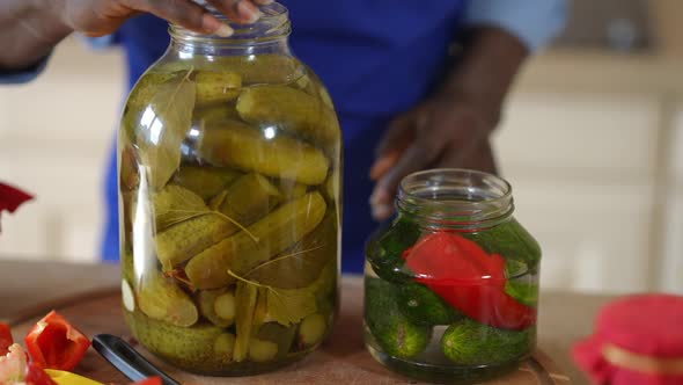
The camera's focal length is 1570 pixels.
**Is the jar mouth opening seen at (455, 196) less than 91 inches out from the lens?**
yes

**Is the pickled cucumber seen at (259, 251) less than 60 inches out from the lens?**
yes

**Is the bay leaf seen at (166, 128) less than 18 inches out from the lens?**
no

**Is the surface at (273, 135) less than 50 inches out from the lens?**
yes

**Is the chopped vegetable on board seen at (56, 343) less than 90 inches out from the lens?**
yes

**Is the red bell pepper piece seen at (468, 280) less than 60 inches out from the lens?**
yes

